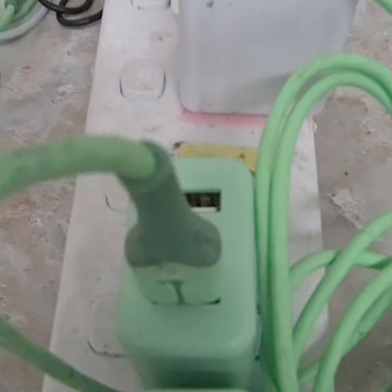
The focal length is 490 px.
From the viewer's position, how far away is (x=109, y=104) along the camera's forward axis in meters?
0.171

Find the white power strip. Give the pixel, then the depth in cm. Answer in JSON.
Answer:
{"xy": [78, 318], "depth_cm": 13.4}

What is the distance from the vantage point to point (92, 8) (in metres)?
0.240

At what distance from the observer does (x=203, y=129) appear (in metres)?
0.164

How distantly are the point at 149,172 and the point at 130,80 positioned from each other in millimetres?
125

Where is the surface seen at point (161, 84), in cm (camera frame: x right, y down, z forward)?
(-1.2, -3.5, 17.4)

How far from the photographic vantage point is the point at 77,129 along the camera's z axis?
8.06 inches

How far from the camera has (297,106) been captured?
11.1 cm

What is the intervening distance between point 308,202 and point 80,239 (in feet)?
0.235

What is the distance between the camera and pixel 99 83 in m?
0.176

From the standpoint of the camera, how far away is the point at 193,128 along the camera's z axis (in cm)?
16.4

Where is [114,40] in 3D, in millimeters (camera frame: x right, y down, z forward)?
(-30, -52, 186)

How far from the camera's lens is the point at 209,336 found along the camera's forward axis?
8.2cm

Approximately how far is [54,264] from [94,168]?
13.3cm
